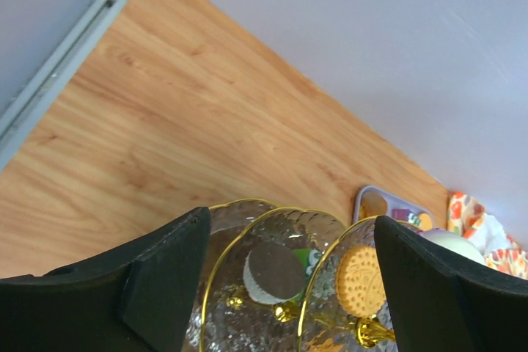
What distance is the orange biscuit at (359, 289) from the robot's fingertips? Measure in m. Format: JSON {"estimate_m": 0.094}
